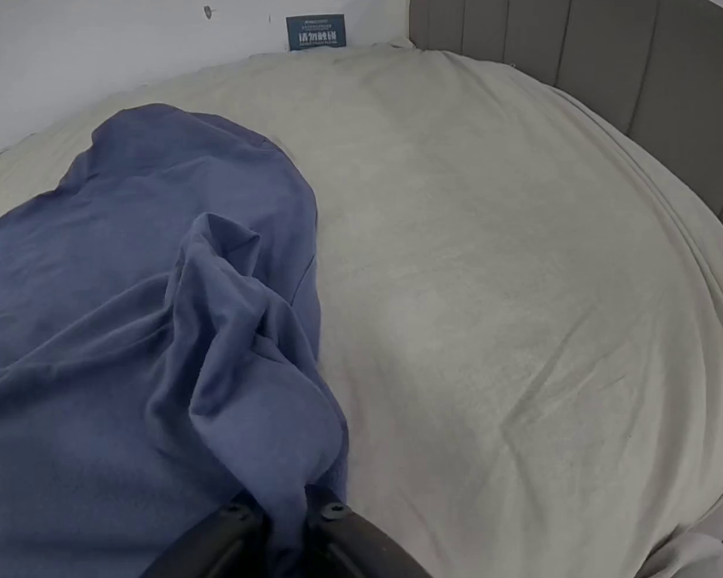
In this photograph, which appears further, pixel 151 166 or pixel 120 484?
pixel 151 166

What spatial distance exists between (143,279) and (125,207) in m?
0.10

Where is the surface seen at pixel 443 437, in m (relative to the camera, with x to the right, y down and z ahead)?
(0.036, 0.060, 0.127)

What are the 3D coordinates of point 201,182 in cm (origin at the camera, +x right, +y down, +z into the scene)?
(-11.9, -8.7, 23.1)

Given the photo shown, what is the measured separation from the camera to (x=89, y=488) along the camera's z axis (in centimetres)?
9.3

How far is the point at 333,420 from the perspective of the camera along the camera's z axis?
0.12 m

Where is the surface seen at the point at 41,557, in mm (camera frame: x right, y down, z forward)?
(-145, 122, 66)

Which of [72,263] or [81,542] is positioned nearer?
[81,542]

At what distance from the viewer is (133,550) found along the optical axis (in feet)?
0.28

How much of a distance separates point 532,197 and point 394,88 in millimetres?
272

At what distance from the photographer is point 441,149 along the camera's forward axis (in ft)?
0.94

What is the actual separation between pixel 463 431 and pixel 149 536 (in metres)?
0.14

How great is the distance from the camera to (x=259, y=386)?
0.12 m

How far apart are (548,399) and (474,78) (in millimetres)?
518

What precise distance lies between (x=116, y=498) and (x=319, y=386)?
4.12 inches

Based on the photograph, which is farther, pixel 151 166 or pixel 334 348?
pixel 151 166

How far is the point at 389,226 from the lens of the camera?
212mm

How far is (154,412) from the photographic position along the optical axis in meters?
0.12

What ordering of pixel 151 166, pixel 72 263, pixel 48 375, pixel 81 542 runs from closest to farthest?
1. pixel 81 542
2. pixel 48 375
3. pixel 72 263
4. pixel 151 166

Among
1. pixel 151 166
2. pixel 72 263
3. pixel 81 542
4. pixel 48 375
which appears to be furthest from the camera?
pixel 151 166

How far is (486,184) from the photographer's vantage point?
0.25m

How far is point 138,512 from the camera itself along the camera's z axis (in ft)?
0.31

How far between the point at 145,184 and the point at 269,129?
0.14 metres
